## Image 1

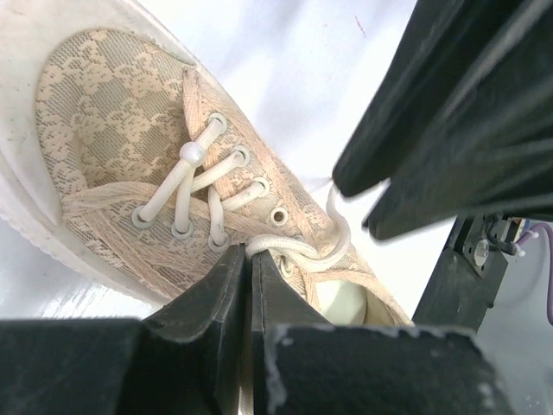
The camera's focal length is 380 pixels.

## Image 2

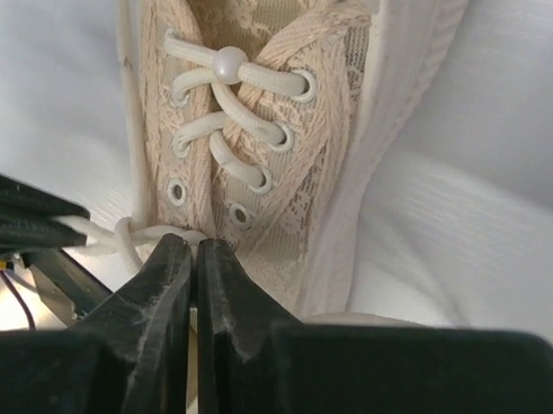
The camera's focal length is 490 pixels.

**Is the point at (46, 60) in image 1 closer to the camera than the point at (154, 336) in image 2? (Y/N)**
N.

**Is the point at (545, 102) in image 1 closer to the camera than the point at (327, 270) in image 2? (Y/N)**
Y.

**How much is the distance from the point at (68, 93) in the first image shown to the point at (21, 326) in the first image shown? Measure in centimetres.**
10.8 cm.

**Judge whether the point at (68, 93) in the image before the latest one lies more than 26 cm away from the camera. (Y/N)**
N.

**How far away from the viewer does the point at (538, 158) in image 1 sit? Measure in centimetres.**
11.2 cm.

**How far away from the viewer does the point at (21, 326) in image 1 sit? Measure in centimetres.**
3.3 cm.

